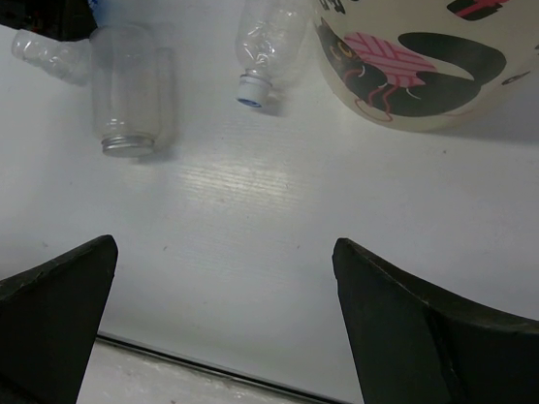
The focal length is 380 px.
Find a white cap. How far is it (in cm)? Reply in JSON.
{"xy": [253, 91], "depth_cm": 35.3}
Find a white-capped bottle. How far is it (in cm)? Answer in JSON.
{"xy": [272, 25], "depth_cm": 39.0}
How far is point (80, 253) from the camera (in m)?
0.12
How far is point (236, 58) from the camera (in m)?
0.40
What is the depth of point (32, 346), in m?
0.09
